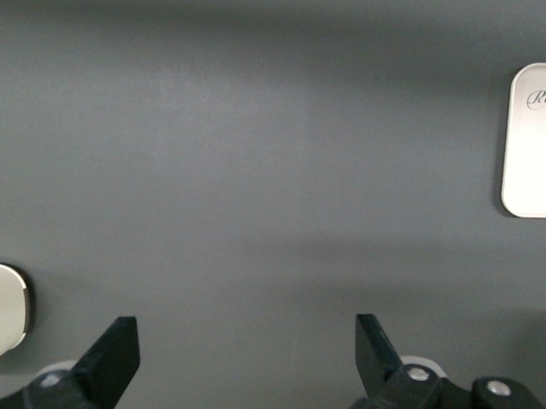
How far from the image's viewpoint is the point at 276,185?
0.553m

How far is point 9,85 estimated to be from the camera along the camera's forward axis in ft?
1.751

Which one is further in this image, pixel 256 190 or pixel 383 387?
pixel 256 190

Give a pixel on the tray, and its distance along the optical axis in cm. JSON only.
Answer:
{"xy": [542, 145], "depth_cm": 54.5}

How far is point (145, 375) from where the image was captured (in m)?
0.590

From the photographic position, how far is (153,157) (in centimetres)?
54.8

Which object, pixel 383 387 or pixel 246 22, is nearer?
pixel 383 387

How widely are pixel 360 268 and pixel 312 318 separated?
0.352 ft

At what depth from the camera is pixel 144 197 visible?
0.555m

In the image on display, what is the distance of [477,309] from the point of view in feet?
1.896

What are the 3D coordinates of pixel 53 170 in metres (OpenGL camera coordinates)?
(-0.327, 0.050, -0.550)

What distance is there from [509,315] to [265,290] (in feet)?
1.255

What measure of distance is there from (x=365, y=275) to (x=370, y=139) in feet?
0.676

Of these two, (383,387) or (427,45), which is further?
(427,45)

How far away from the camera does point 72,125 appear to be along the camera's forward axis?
0.541 m

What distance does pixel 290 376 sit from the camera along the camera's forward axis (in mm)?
591

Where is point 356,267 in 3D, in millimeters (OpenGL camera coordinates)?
(127, -95, -569)

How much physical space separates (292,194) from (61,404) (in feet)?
1.550
